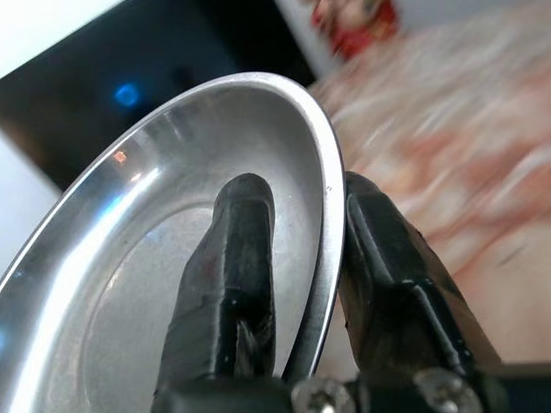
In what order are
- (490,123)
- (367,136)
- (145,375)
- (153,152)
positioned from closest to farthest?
(145,375) < (153,152) < (490,123) < (367,136)

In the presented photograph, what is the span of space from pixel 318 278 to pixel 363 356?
0.02 m

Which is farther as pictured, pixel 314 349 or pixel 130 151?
pixel 130 151

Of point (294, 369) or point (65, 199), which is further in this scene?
point (65, 199)

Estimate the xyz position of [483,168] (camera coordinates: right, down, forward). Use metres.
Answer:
(0.148, -0.027, 0.245)

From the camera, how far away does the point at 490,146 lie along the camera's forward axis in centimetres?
26.1

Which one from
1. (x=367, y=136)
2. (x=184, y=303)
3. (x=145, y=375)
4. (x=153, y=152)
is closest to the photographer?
(x=184, y=303)

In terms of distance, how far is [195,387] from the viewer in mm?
54

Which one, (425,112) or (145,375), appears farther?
(425,112)

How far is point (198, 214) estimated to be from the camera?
17.4cm

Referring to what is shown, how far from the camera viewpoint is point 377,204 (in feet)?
0.25

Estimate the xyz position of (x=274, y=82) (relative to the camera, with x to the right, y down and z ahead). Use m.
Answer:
(0.000, -0.046, 0.128)

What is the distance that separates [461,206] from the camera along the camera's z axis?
0.741ft

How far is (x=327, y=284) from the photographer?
0.07 m

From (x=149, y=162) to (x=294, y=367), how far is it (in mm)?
160

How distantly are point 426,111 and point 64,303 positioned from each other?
38.0 centimetres

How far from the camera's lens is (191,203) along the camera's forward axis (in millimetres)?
181

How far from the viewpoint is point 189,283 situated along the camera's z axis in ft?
0.21

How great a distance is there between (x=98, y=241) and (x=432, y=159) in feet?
0.85

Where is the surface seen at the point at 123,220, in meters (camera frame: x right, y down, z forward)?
(-0.086, 0.008, 0.199)

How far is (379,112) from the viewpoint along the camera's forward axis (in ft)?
1.64
